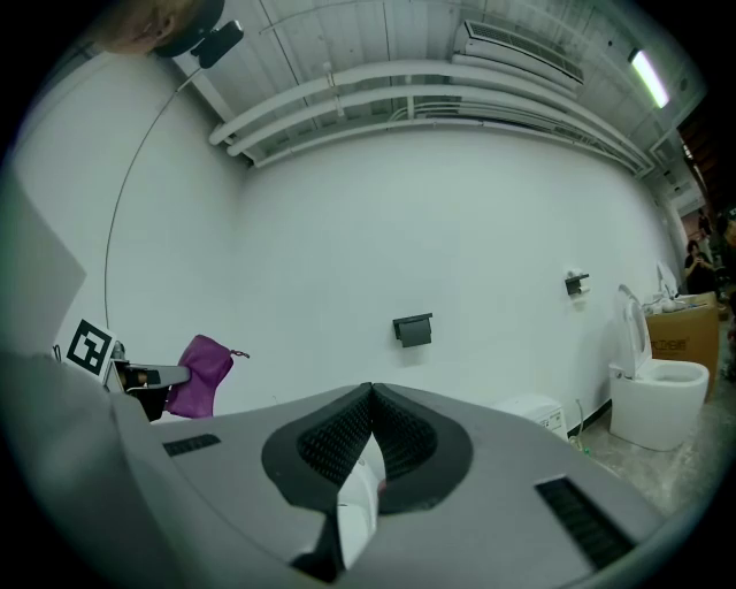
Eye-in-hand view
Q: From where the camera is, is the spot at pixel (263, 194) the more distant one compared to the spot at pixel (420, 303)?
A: Yes.
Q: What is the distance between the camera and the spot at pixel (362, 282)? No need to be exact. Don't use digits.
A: Ninety-four centimetres.
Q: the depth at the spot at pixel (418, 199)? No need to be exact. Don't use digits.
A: Ninety-seven centimetres.
